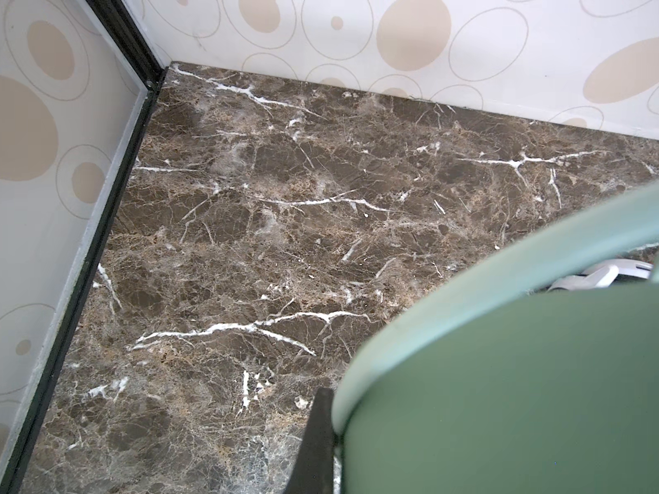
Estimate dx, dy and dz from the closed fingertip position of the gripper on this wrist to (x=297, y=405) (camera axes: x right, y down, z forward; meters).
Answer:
(-0.042, 0.135, 0.255)

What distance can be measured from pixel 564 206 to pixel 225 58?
24.09 inches

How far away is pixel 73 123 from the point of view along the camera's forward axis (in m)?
0.403

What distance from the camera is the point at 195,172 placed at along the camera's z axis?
432 mm

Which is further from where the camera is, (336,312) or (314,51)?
(314,51)

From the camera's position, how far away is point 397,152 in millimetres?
455

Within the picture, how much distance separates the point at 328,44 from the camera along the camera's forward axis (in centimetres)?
43.1

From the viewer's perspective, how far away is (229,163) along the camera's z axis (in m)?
0.438

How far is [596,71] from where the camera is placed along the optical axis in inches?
15.93

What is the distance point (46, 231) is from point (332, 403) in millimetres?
485

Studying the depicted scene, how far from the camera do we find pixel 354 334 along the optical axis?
0.375 meters

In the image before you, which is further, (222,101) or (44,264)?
(222,101)

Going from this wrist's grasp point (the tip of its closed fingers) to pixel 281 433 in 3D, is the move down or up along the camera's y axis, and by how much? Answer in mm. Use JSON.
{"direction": "down", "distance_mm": 162}

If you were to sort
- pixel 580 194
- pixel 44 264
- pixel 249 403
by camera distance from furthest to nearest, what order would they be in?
pixel 580 194
pixel 44 264
pixel 249 403

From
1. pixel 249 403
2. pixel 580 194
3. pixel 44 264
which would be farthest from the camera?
pixel 580 194

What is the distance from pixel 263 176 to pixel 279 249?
0.370 feet

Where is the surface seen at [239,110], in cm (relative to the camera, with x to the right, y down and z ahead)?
(-14.7, -21.1, 46.5)

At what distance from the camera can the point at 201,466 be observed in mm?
329

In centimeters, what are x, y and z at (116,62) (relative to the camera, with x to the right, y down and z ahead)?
(-34.1, -27.7, 46.1)

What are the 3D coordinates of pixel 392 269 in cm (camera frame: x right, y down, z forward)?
(9.3, 3.1, 40.1)

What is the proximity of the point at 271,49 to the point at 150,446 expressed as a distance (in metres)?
0.543

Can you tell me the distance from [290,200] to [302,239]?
0.061 metres

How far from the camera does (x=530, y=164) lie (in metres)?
0.459

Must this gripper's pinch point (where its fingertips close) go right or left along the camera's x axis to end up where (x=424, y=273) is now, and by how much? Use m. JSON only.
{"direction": "right", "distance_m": 0.137}

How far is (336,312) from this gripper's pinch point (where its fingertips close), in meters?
0.290

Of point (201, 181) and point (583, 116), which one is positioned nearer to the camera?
point (201, 181)

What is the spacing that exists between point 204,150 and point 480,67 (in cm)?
45.1
